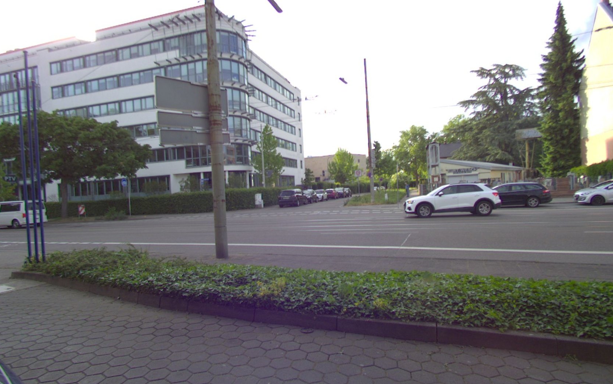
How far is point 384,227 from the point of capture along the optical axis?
48.7 feet

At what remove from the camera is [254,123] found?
5220cm

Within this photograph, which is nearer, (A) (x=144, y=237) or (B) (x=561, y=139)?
(A) (x=144, y=237)

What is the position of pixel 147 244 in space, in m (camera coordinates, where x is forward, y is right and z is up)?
(13.88, -6.12, -1.95)

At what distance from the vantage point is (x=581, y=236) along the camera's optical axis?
1052cm

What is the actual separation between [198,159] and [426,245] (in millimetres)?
34742

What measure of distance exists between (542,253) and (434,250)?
2358 millimetres

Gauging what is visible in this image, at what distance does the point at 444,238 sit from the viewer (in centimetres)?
1134

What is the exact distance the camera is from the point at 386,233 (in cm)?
1306

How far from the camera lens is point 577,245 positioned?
9387 mm

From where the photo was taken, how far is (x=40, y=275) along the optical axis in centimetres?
710

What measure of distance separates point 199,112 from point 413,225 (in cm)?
961

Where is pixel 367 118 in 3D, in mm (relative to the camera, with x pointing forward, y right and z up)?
(30693, 5082, 5955)

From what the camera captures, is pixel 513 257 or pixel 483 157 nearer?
pixel 513 257

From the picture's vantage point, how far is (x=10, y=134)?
28109mm

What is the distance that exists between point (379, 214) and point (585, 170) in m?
24.8

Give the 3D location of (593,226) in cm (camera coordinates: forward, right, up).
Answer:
(1208, 923, -107)

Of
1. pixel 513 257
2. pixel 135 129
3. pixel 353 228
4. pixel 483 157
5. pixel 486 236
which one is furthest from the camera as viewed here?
pixel 483 157

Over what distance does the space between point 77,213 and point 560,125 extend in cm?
5070

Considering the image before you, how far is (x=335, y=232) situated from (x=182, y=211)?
21833 mm

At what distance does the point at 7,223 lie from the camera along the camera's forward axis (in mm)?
25881

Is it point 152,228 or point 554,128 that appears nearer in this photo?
point 152,228

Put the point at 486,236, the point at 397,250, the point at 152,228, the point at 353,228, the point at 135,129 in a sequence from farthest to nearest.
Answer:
the point at 135,129 → the point at 152,228 → the point at 353,228 → the point at 486,236 → the point at 397,250
